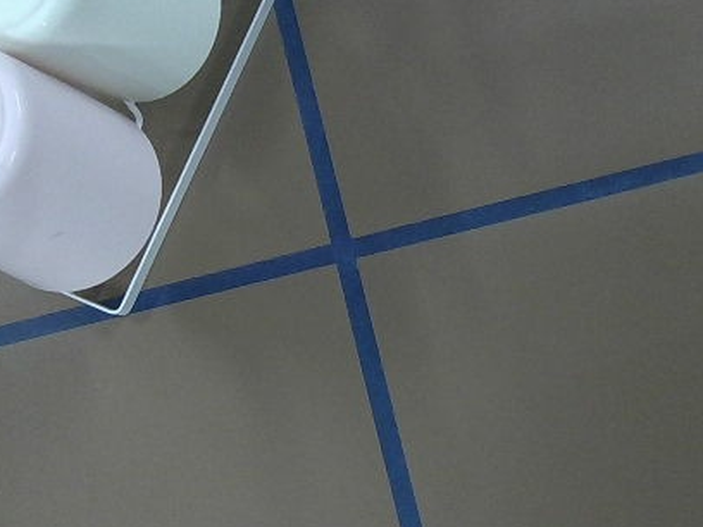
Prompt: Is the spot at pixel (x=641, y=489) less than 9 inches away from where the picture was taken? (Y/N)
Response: N

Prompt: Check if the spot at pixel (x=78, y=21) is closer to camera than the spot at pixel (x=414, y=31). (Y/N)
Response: Y

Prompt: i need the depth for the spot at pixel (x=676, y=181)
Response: around 15.3 inches

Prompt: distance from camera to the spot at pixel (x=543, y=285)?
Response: around 15.2 inches

